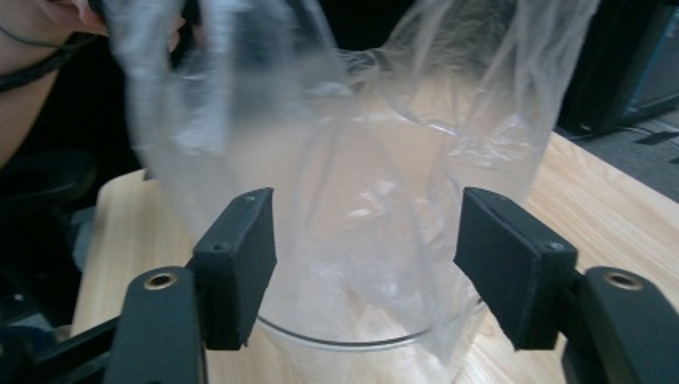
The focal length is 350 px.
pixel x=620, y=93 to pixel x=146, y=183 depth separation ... 712 mm
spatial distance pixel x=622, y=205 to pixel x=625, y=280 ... 375 mm
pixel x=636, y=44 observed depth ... 1082 mm
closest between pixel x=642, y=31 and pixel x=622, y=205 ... pixel x=622, y=205
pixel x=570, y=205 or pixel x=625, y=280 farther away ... pixel x=570, y=205
